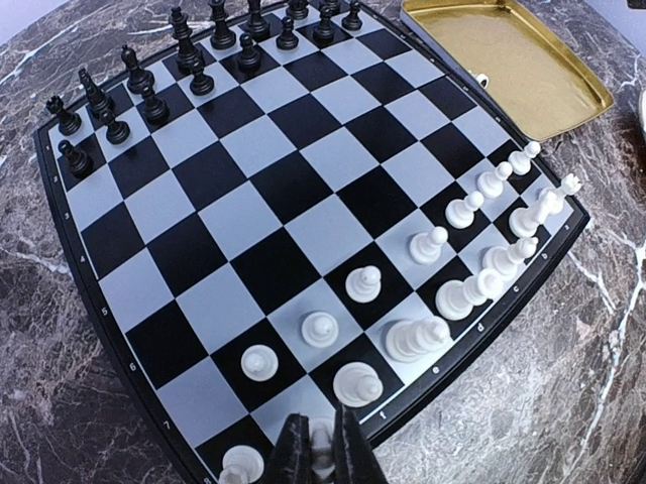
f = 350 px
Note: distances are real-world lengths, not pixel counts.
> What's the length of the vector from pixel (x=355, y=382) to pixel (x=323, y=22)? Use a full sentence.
Between pixel (x=355, y=382) and pixel (x=323, y=22), the distance is 22.9 cm.
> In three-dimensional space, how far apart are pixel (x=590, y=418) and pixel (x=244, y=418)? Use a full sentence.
Pixel (x=590, y=418) and pixel (x=244, y=418) sit about 21.0 cm from each other.
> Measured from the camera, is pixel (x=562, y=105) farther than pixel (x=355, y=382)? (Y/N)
Y
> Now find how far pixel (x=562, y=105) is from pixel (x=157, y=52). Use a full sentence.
The real-world distance between pixel (x=157, y=52) and pixel (x=562, y=105) is approximately 33.7 cm.
